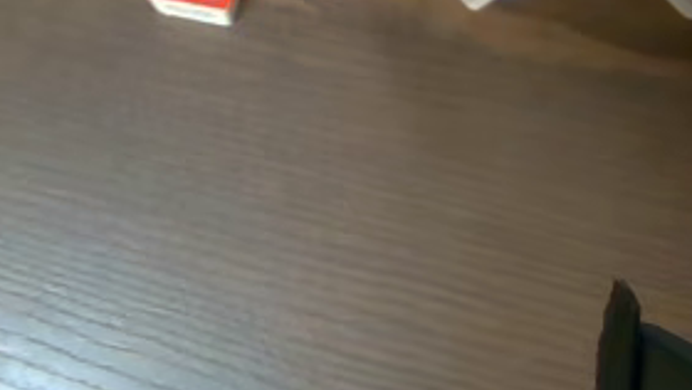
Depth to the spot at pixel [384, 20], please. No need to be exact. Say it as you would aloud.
thirty centimetres

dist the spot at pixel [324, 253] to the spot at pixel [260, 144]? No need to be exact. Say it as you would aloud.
five centimetres

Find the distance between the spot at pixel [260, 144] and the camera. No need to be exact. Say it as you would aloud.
thirty centimetres

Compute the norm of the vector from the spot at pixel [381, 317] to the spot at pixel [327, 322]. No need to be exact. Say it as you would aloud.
two centimetres

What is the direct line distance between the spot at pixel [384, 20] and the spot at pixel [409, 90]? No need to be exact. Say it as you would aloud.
three centimetres

